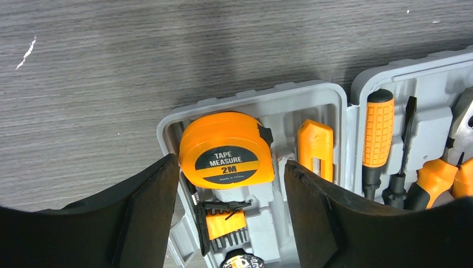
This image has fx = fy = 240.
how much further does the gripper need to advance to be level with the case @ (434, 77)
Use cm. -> 4.9 centimeters
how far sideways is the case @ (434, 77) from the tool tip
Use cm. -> 13.6 centimeters right
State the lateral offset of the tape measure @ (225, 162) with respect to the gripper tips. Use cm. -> 0.4 centimeters left
